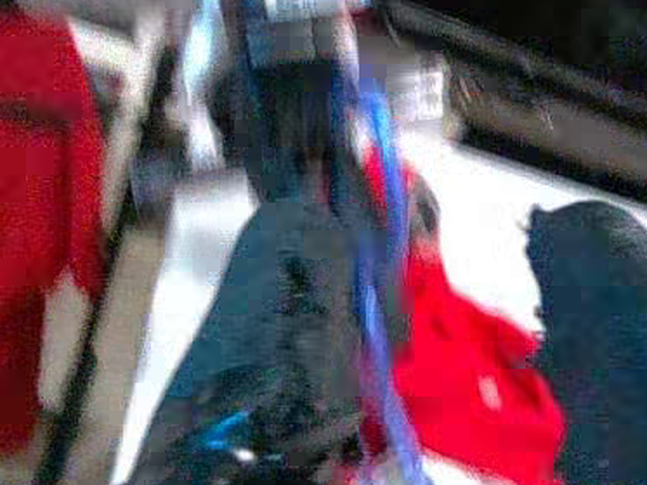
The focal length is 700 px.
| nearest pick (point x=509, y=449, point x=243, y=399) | point x=243, y=399 |
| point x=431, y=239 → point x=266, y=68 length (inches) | 9.6 |
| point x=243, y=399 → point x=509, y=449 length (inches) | 14.0 |
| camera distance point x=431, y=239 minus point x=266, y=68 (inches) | 8.6 |
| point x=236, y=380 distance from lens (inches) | 2.5 |
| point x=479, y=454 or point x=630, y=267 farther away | point x=479, y=454 |
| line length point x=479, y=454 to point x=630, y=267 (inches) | 13.1 |
